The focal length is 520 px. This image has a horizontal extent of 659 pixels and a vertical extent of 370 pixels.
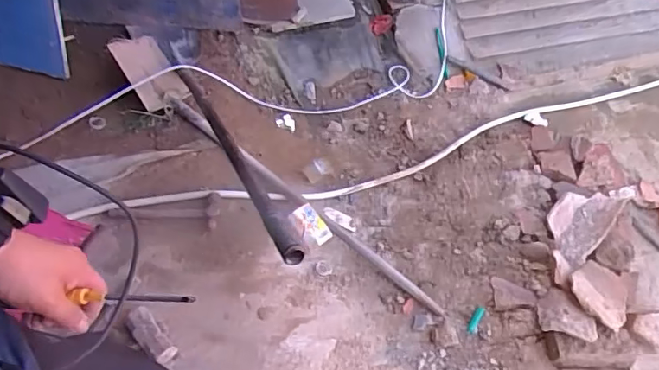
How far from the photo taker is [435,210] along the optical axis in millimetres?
1708

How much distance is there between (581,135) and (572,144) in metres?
0.065

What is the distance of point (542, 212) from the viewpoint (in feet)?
5.503

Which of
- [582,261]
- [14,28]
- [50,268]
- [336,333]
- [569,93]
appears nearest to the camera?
[50,268]

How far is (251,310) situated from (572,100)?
1.446 meters

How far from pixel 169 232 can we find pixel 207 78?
0.592 m

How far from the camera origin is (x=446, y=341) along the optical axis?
57.31 inches

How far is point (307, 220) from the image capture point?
1.499m

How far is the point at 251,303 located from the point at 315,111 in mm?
777

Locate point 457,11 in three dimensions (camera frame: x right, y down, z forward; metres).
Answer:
(0.502, -0.677, 2.032)

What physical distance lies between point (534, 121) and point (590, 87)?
0.337 m

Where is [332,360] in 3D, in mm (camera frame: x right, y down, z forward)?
(8, 457, 1351)

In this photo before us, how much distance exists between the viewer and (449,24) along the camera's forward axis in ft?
6.609

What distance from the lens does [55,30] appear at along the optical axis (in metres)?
1.707

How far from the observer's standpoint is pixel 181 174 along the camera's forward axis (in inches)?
62.47

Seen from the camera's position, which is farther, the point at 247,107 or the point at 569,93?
the point at 569,93

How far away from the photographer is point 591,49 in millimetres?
2086

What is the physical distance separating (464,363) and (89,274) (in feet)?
3.810

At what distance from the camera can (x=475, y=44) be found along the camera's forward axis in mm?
2032

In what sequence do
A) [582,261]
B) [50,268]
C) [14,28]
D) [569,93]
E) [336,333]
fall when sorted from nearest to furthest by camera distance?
[50,268]
[336,333]
[582,261]
[14,28]
[569,93]

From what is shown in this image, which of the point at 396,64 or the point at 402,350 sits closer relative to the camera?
the point at 402,350

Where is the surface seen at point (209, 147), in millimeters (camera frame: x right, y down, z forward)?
(-378, -119, 1643)

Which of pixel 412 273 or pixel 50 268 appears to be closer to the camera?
pixel 50 268
